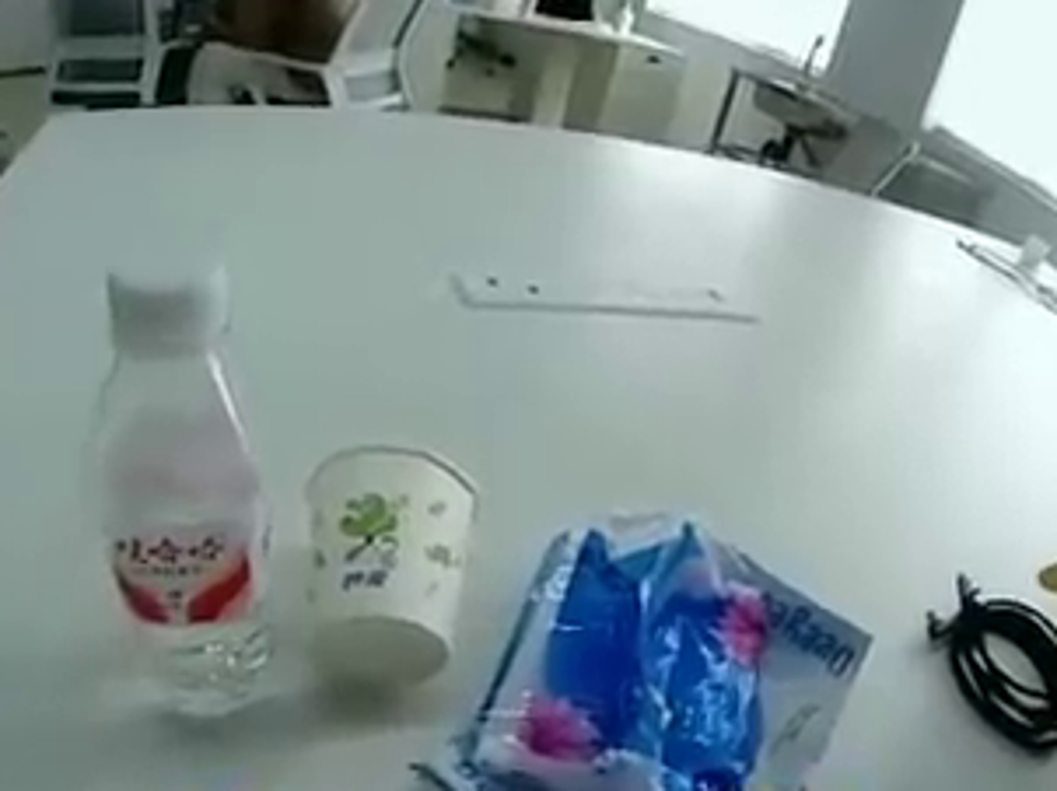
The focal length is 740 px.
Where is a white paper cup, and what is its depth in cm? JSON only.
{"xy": [393, 512], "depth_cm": 28.0}
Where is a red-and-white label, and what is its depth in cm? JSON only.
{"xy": [183, 575], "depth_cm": 19.9}
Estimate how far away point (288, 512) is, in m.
0.347
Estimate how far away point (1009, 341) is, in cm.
87.3
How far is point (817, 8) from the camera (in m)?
2.862
